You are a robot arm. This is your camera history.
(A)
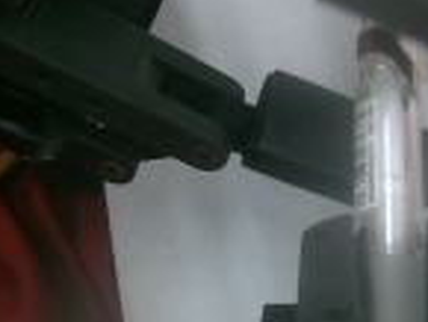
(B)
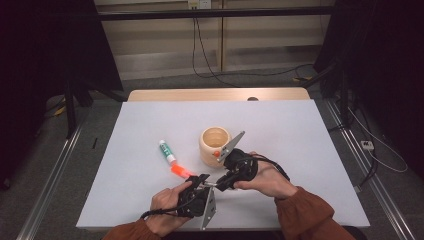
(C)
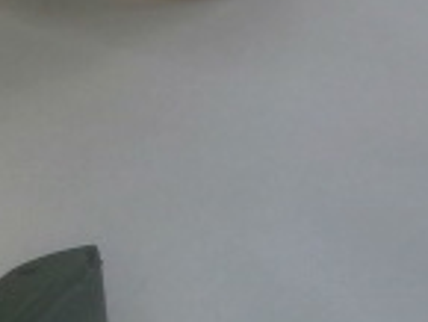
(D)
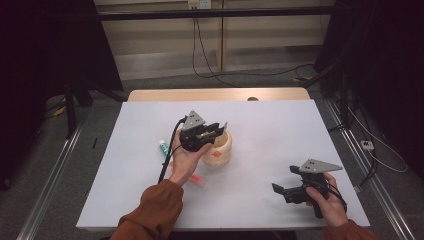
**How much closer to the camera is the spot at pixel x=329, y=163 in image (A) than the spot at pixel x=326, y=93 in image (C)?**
6.3 cm.

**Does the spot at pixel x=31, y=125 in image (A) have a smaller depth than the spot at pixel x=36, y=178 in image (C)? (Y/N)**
Y.

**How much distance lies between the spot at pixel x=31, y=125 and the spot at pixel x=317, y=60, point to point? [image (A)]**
About 9.7 cm.

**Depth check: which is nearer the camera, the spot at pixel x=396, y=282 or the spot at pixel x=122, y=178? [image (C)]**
The spot at pixel x=396, y=282.

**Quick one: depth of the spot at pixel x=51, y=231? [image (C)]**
About 18.2 cm.

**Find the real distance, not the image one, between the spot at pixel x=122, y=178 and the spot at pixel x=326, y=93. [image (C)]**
About 6.5 cm.

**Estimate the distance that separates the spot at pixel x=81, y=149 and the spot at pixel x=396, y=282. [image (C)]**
About 10.5 cm.

